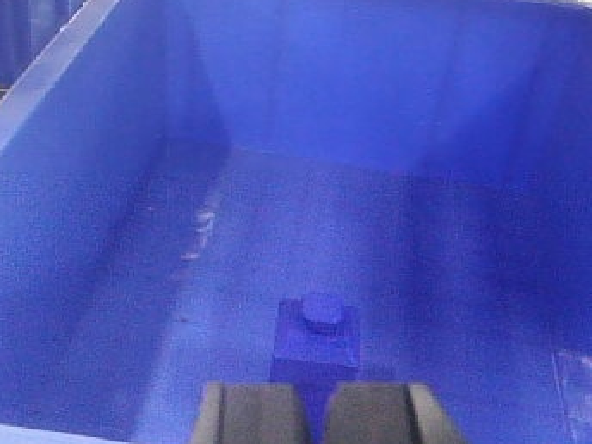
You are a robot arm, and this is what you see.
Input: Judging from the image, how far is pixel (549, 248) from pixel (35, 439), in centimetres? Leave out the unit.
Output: 43.5
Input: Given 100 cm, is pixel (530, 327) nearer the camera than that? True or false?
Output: True.
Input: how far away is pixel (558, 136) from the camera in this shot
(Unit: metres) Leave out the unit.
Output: 0.648
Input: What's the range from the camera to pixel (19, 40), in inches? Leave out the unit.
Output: 28.8
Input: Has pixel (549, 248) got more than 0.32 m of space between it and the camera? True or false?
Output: True.
